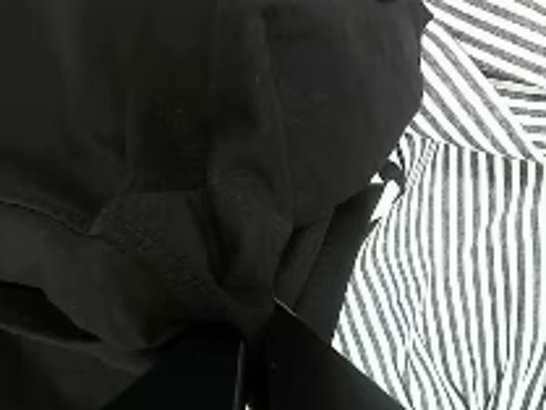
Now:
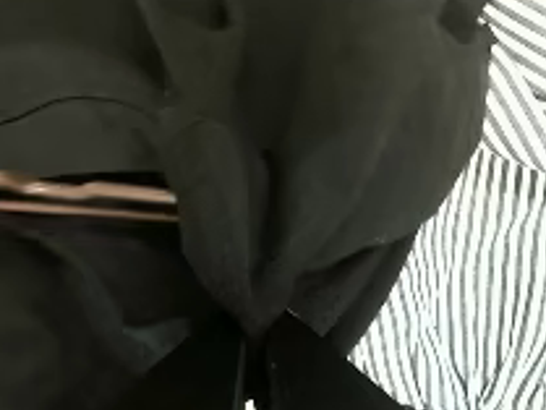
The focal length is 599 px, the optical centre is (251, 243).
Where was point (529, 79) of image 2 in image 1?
[473, 56]
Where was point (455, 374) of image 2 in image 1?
[453, 390]
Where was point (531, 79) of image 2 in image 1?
[477, 55]
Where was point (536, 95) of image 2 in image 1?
[485, 71]
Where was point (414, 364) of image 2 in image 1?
[406, 383]
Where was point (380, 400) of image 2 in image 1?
on the gripper
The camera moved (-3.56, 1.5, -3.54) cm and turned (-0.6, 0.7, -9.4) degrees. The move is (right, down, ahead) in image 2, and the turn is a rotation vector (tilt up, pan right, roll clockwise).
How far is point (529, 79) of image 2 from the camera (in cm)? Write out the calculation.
Same point in image 1: (473, 56)
Lens distortion: small
With the camera's turn undone = (473, 56) rotated by (0.6, -0.7, 9.4) degrees = (493, 88)
Shift in x = 493 - 529 = -36 px
Pixels from centre = 493 - 251 = 242 px
Depth = (focal length · move right - pixels from centre · move ahead) / shift = (599 · (-3.56) - 242 · (-3.54)) / (-36) = (-2132.44 - (-856.68)) / (-36) = -1275.76 / (-36) = 35.4 cm
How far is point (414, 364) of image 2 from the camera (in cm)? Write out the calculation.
Same point in image 1: (406, 383)
Lens distortion: small
With the camera's turn undone = (406, 383) rotated by (0.6, -0.7, 9.4) degrees = (374, 399)
Shift in x = 374 - 414 = -40 px
Pixels from centre = 374 - 251 = 123 px
Depth = (focal length · move right - pixels from centre · move ahead) / shift = (599 · (-3.56) - 123 · (-3.54)) / (-40) = (-2132.44 - (-435.42)) / (-40) = -1697.02 / (-40) = 42.4 cm
